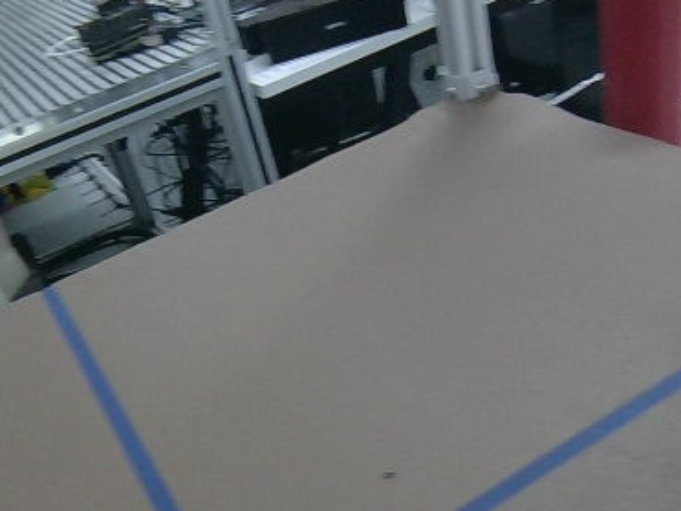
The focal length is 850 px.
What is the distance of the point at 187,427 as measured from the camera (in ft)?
1.509

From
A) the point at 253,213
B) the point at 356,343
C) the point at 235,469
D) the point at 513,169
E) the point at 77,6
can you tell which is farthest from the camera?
the point at 77,6

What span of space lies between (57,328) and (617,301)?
0.378m

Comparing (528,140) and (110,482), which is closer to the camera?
(110,482)

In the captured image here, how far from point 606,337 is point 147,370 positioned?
0.273 meters

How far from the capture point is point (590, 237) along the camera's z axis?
50.8 cm

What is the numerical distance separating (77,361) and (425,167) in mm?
292

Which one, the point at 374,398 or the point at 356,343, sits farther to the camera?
the point at 356,343

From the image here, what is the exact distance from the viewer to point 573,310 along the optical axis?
451 mm

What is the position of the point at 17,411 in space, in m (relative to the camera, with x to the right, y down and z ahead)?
(-0.198, 0.096, 0.522)

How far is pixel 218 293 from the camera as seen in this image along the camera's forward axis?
22.72 inches

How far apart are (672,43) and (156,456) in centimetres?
43.7

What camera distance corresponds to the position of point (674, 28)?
1.926ft

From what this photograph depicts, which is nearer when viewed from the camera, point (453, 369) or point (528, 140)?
point (453, 369)

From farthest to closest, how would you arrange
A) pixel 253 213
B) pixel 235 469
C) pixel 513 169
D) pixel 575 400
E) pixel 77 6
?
pixel 77 6 → pixel 253 213 → pixel 513 169 → pixel 235 469 → pixel 575 400

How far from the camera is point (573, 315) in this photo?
44.8cm

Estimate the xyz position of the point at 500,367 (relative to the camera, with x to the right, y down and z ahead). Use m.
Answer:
(0.082, 0.057, 0.428)

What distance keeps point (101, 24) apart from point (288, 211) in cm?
80.8

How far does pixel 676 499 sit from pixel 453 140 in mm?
409

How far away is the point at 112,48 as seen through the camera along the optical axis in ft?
4.426

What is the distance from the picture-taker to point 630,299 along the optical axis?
1.465 ft

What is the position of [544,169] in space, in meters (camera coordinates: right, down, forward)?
(0.144, -0.060, 0.601)

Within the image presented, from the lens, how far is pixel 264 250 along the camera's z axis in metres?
0.614
